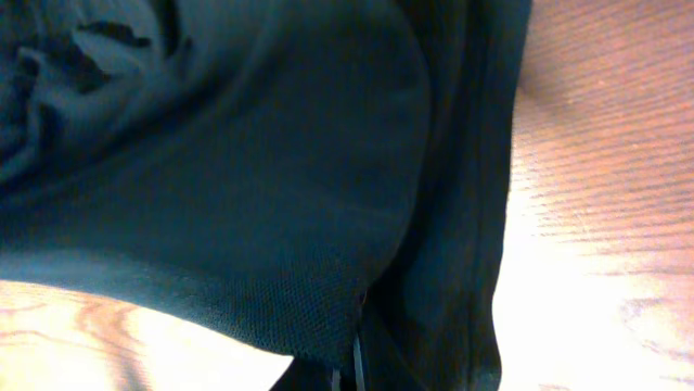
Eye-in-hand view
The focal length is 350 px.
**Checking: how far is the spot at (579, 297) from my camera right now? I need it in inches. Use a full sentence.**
The spot at (579, 297) lies at roughly 8.7 in from the camera.

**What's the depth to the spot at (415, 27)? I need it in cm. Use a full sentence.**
The distance between the lens and the spot at (415, 27) is 19.9 cm.

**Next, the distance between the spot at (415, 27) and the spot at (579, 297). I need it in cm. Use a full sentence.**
The real-world distance between the spot at (415, 27) and the spot at (579, 297) is approximately 19.4 cm.

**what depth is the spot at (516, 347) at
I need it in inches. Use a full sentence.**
The depth of the spot at (516, 347) is 9.8 in.

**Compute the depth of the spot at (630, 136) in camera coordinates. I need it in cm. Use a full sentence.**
The distance from the camera to the spot at (630, 136) is 18.5 cm.

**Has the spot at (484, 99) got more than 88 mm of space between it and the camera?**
yes

